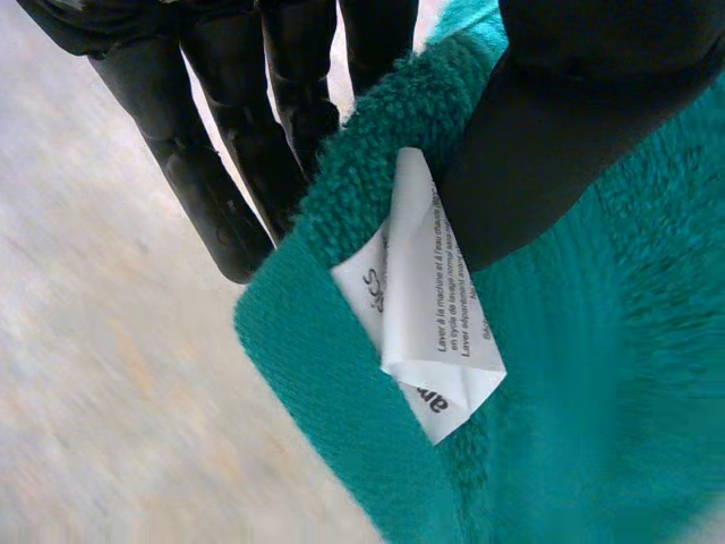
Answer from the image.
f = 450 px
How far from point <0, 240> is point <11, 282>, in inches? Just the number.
2.8
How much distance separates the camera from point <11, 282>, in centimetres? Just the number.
59.7
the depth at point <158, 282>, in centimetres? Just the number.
60.0
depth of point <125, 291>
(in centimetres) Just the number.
59.5
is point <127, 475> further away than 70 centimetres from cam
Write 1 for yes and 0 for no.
0
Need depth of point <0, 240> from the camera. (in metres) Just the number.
0.619
